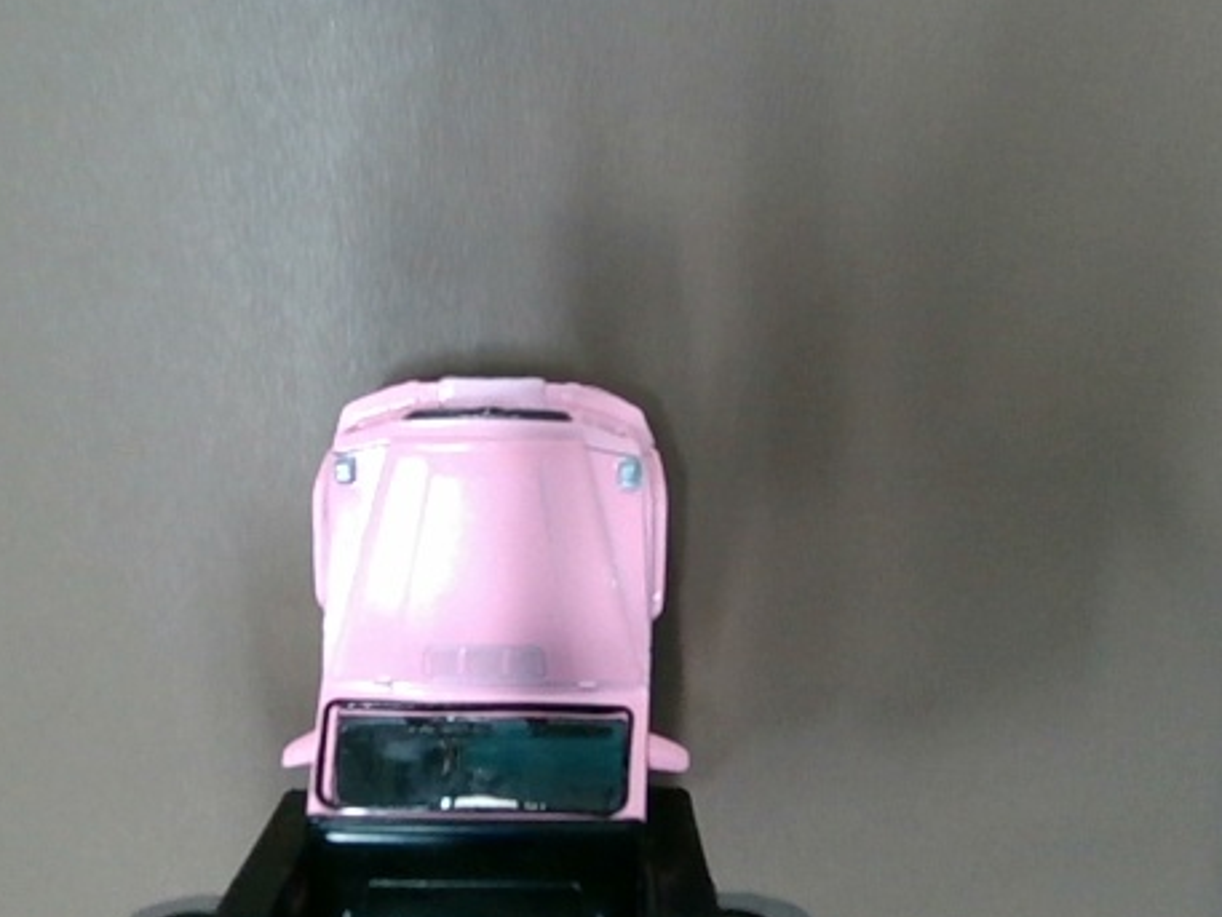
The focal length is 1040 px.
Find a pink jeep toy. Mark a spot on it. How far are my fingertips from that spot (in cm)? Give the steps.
Where the fingertips would meet: at (483, 841), depth ≈ 16.4 cm
Pink jeep toy: at (490, 511), depth ≈ 14.1 cm
Forward = object depth - fingertip depth = 14.1 - 16.4 = -2.3 cm
Right of the fingertips ≈ 0.2 cm
Down from the fingertips ≈ -5.4 cm
Straight-line distance = sqrt(forward^2 + right^2 + down^2) = sqrt((-2.3)^2 + 0.2^2 + (-5.4)^2) = 5.9 cm
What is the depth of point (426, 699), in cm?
13.9
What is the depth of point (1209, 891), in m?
0.183
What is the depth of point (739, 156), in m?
0.159
